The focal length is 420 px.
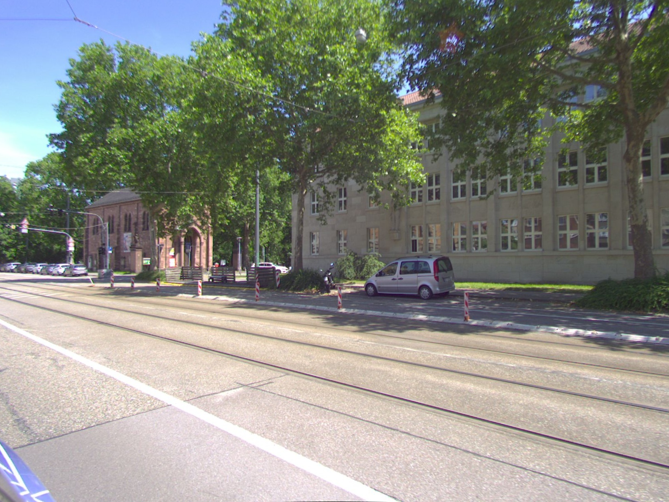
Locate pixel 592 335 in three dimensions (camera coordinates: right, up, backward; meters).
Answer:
(5.03, -1.60, -8.10)

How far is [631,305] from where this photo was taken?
1285cm

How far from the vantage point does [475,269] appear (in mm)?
26610

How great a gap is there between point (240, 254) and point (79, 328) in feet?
179

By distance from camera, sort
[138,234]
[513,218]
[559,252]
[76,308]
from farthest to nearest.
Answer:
[138,234]
[513,218]
[559,252]
[76,308]

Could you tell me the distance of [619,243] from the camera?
2149 cm

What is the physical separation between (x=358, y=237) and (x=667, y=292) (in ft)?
74.3

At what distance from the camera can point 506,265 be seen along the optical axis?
25.3 meters

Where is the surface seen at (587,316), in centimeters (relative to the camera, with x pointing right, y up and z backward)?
(739, -185, -1213)

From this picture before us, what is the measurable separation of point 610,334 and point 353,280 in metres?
22.0

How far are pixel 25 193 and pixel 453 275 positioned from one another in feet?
270

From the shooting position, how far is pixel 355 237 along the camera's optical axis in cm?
3354

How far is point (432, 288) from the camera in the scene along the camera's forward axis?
17231 millimetres

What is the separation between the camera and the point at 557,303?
15461mm

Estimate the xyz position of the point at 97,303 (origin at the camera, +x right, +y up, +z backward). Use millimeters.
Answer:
(-9167, -1957, -16233)

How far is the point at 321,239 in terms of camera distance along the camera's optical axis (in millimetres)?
36139

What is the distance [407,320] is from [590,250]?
56.2ft

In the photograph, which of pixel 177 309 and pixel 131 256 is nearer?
pixel 177 309

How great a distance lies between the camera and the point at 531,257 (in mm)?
24337

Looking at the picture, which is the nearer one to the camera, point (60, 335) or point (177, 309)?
point (60, 335)

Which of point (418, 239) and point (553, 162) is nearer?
point (553, 162)

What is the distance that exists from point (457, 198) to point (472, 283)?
5.97m

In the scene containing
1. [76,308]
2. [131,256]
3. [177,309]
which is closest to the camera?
[177,309]
